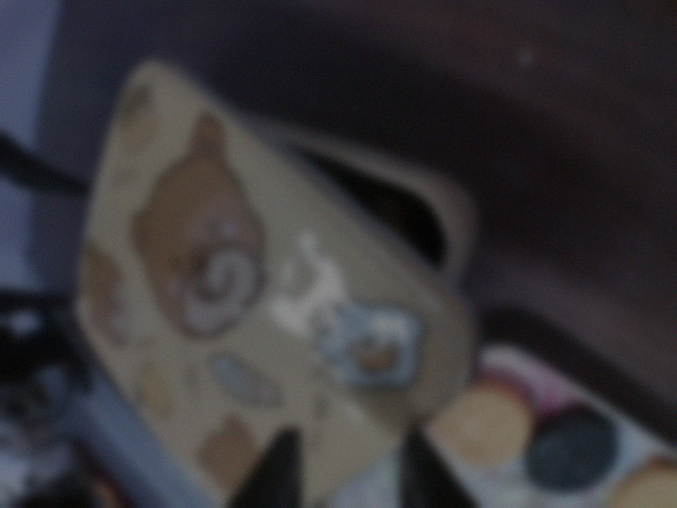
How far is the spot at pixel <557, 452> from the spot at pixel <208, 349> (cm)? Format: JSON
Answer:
{"answer_cm": 15.9}
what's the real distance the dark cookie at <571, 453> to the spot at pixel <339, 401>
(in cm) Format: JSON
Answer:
{"answer_cm": 11.2}
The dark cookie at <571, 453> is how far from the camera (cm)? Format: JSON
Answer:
{"answer_cm": 12.0}
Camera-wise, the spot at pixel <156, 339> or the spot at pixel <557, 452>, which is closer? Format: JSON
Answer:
{"answer": "spot at pixel <557, 452>"}
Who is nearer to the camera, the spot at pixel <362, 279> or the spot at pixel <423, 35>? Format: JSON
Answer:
{"answer": "spot at pixel <362, 279>"}
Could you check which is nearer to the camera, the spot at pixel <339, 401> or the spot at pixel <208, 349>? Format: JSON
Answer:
{"answer": "spot at pixel <339, 401>"}
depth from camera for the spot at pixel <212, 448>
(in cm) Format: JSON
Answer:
{"answer_cm": 15.0}
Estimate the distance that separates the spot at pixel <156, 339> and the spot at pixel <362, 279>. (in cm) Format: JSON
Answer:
{"answer_cm": 11.7}
